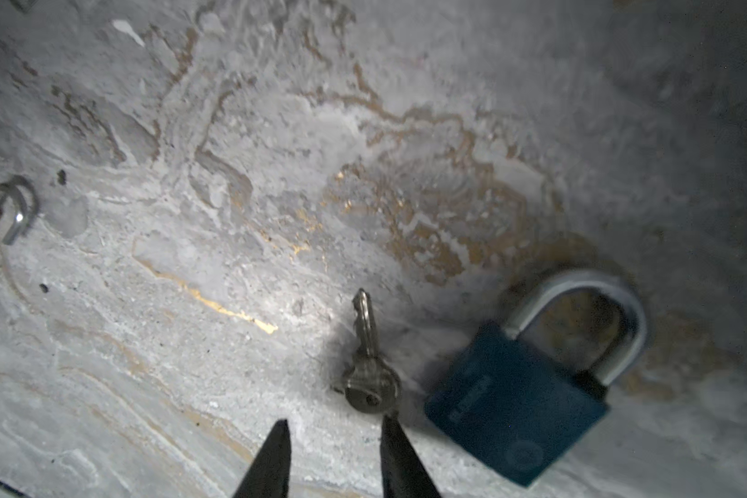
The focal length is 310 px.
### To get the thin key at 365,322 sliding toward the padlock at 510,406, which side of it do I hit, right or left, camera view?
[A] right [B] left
[B]

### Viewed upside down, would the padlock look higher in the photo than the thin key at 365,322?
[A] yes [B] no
[A]

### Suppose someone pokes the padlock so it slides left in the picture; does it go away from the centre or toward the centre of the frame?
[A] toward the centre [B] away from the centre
[A]

